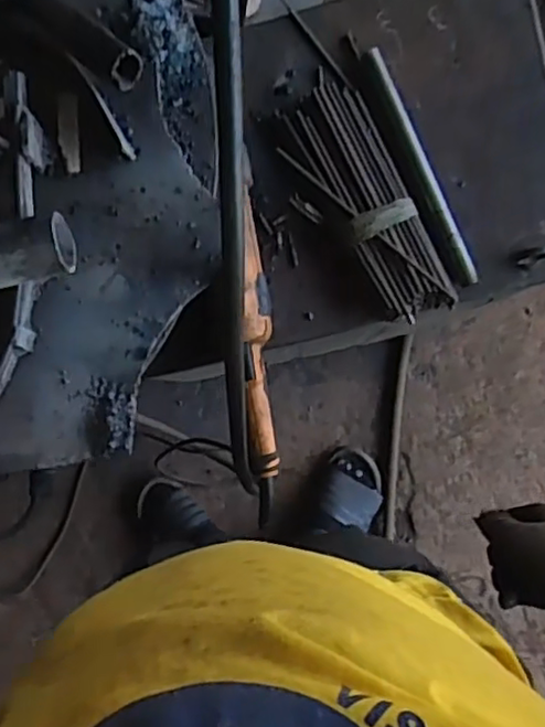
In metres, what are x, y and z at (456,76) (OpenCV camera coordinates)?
(0.177, -0.276, 0.738)

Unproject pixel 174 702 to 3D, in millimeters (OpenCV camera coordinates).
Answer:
(-33, 116, 239)

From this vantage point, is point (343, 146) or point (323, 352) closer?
point (343, 146)

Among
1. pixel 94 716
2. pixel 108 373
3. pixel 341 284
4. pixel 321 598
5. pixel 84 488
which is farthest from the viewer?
pixel 84 488

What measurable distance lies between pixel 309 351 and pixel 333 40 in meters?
0.581

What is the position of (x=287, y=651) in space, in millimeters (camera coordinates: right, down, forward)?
(5, 104, 254)

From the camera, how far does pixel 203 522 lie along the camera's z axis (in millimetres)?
1194

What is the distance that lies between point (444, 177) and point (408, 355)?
1.736 ft

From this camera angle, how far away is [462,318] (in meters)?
1.237

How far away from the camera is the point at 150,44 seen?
43.1 centimetres

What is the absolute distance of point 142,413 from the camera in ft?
4.000

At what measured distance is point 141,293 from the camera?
1.371 feet

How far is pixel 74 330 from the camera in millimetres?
418

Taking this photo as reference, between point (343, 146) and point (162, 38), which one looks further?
point (343, 146)

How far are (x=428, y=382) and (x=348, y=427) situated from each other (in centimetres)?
15.5

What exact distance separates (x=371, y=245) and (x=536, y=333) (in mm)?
635

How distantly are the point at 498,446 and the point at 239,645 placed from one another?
1059mm

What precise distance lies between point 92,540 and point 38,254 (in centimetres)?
94.8

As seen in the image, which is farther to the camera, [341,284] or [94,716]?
[341,284]

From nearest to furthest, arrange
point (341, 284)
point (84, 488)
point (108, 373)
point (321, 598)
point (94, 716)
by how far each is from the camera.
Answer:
point (94, 716)
point (321, 598)
point (108, 373)
point (341, 284)
point (84, 488)

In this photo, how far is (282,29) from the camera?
753 millimetres

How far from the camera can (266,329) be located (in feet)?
2.282

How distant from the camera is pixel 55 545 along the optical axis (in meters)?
1.235
